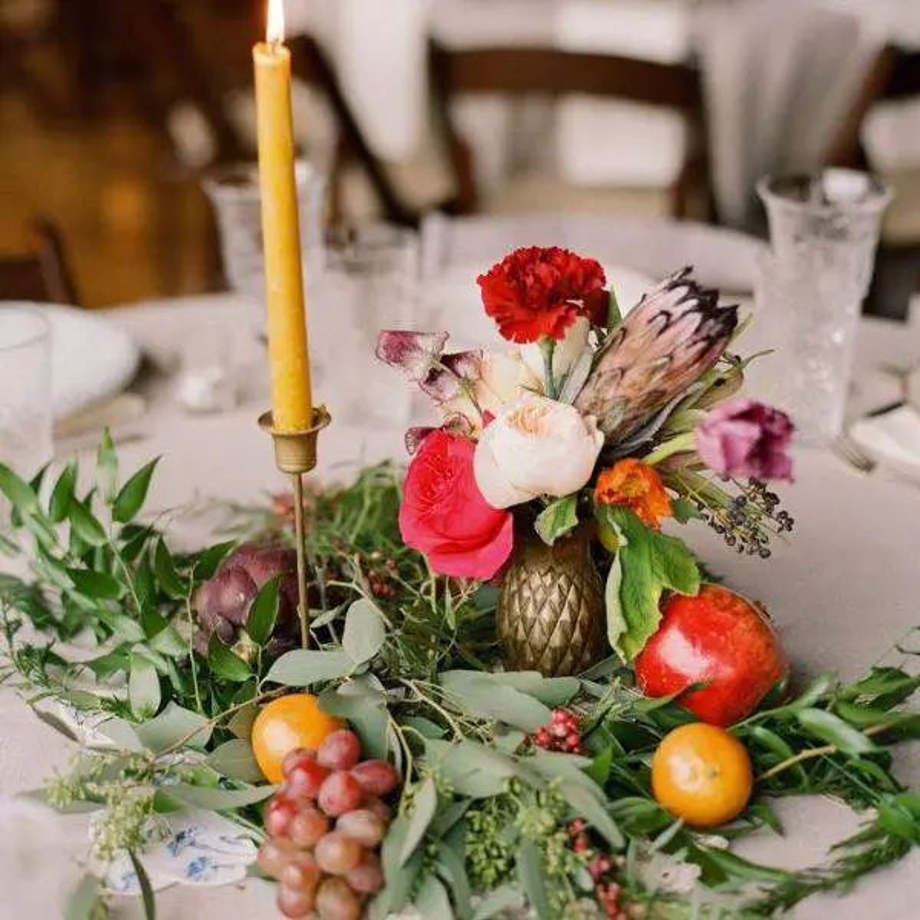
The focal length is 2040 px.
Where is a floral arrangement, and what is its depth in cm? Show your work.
Pixel: (589, 436)
Endpoints: (377, 356), (788, 479)
Apparent size = sqrt((788 - 377)^2 + (479 - 356)^2) = 429 px
Physical size: about 24.7 cm
Depth = focal length * physical size / apparent size = 2040 * 24.7 / 429 = 117.5 cm
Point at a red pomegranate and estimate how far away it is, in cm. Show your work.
Pixel: (712, 655)
Endpoints: (646, 646), (787, 667)
Apparent size = sqrt((787 - 646)^2 + (667 - 646)^2) = 143 px
Physical size: about 8.3 cm
Depth = focal length * physical size / apparent size = 2040 * 8.3 / 143 = 118.4 cm
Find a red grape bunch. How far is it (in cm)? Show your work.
Pixel: (327, 830)
Endpoints: (308, 916), (345, 730)
Apparent size = sqrt((345 - 308)^2 + (916 - 730)^2) = 190 px
Physical size: about 10.0 cm
Depth = focal length * physical size / apparent size = 2040 * 10.0 / 190 = 107.4 cm
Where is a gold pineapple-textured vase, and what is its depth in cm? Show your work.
Pixel: (551, 606)
Endpoints: (549, 675), (557, 540)
Apparent size = sqrt((557 - 549)^2 + (675 - 540)^2) = 135 px
Physical size: about 8.1 cm
Depth = focal length * physical size / apparent size = 2040 * 8.1 / 135 = 122.4 cm
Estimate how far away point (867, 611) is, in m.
1.369
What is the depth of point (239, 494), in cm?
155.9
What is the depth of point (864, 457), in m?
1.600
